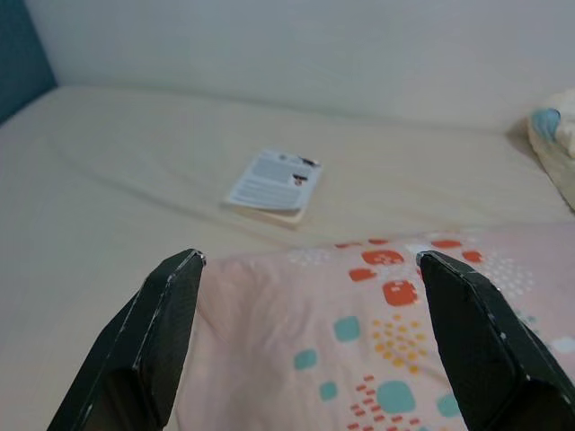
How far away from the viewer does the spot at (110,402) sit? About 6.4 centimeters from the camera.
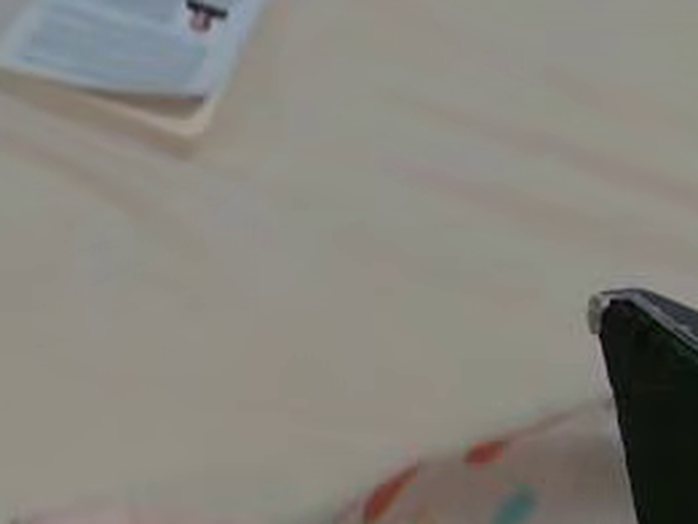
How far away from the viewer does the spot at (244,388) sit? About 55.0 centimeters from the camera.
